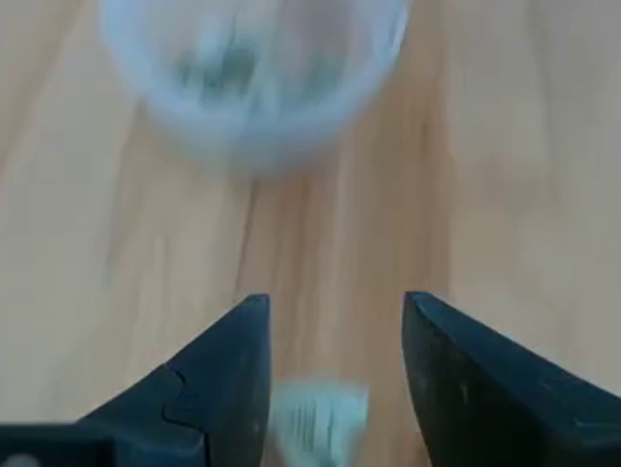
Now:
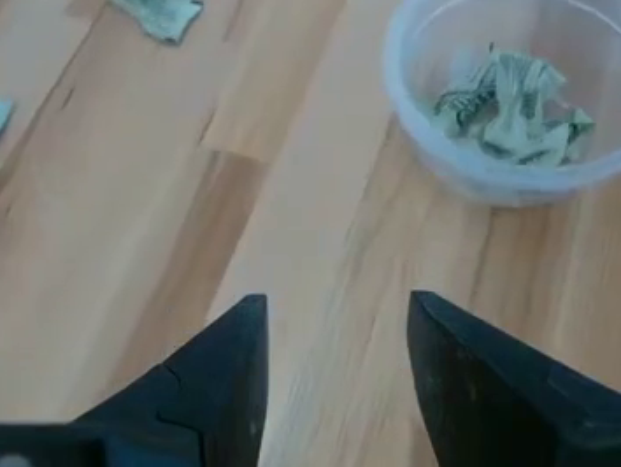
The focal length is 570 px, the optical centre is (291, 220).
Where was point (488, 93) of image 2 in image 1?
[238, 53]
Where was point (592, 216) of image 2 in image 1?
[353, 168]
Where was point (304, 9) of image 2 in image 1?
[42, 0]
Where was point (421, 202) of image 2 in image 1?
[181, 176]
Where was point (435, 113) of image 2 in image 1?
[187, 84]
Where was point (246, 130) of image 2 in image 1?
out of view
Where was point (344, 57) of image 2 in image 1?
[89, 43]
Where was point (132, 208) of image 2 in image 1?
out of view
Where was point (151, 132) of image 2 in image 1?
out of view
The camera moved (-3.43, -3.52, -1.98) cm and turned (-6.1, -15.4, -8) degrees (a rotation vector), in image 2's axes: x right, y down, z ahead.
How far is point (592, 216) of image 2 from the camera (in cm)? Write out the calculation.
Match in image 1: (353, 168)
Lens distortion: small
Without the rotation = (353, 168) rotated by (6.1, 15.4, 8) degrees = (531, 121)
Shift in y = 121 - 216 = -95 px
Pixels from centre = 121 - 220 = -99 px
Depth = (focal length * move down - pixels from centre * move ahead) / shift = (570 * (-3.52) - (-99) * (-1.98)) / (-95) = (-2006.4 - 196.02) / (-95) = -2202.42 / (-95) = 23.2 cm
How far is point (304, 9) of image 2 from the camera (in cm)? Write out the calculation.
Match in image 1: (42, 0)
Lens distortion: small
Without the rotation = (42, 0) rotated by (6.1, 15.4, 8) degrees = (236, -77)
Shift in y = -77 - 9 = -86 px
Pixels from centre = -77 - 220 = -297 px
Depth = (focal length * move down - pixels from centre * move ahead) / shift = (570 * (-3.52) - (-297) * (-1.98)) / (-86) = (-2006.4 - 588.06) / (-86) = -2594.46 / (-86) = 30.2 cm
